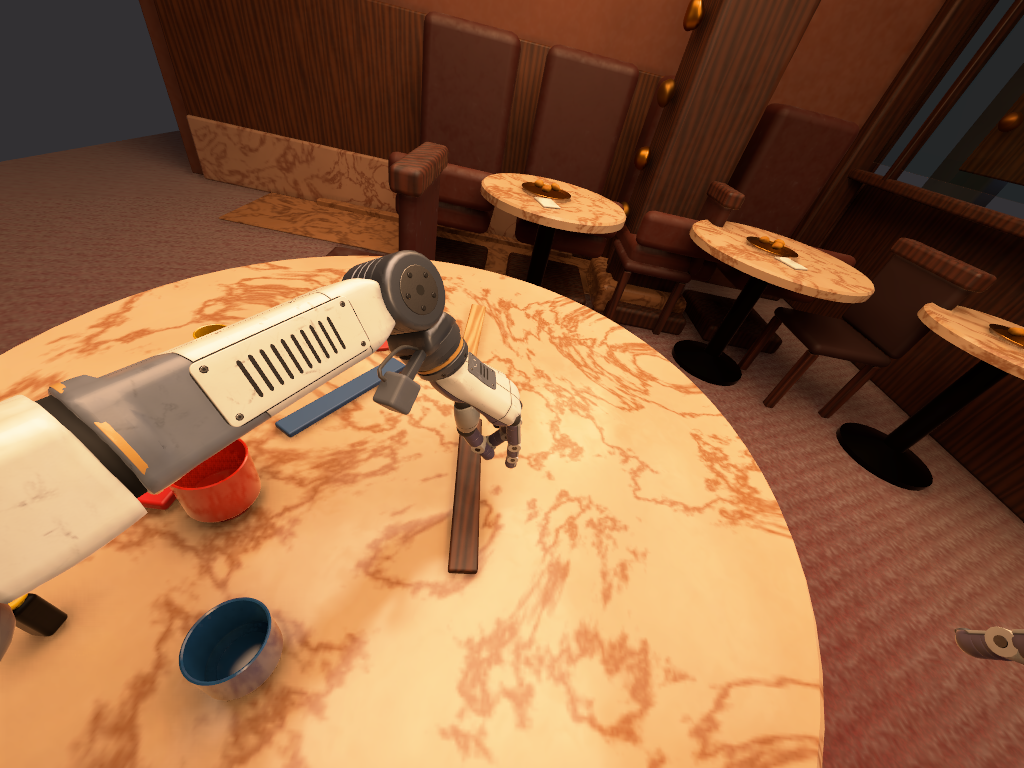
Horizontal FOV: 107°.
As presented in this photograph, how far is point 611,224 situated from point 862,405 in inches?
83.13

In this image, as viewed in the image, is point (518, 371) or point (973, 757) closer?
point (518, 371)

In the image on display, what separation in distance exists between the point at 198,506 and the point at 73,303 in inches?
87.80

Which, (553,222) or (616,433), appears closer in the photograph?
(616,433)

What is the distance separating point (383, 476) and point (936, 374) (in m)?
3.335

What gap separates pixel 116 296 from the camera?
183.6 centimetres

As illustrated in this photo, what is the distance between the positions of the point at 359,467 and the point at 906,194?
362.0cm

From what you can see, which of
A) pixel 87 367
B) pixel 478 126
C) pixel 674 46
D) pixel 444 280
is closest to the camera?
pixel 87 367

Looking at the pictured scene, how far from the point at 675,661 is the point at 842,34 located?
12.711 ft

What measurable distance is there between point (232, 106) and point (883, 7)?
4.474m

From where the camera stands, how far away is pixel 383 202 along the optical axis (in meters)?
3.193

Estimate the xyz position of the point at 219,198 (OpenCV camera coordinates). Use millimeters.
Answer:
(-2257, -1431, 2918)

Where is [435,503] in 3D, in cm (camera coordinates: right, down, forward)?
(-9.9, 15.5, 49.1)

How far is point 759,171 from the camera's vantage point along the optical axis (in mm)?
2483

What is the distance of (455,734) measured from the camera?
32.9 centimetres

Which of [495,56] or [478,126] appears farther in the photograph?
[478,126]

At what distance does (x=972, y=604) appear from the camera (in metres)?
1.455

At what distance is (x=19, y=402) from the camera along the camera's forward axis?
167mm

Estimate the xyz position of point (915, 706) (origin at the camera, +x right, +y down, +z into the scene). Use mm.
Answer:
(1218, 973, 1141)

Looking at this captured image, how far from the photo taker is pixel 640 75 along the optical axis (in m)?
2.607

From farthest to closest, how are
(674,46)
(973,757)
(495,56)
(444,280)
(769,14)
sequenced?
1. (674,46)
2. (495,56)
3. (769,14)
4. (973,757)
5. (444,280)

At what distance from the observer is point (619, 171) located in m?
2.984

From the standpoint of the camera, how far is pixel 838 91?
2.668 meters
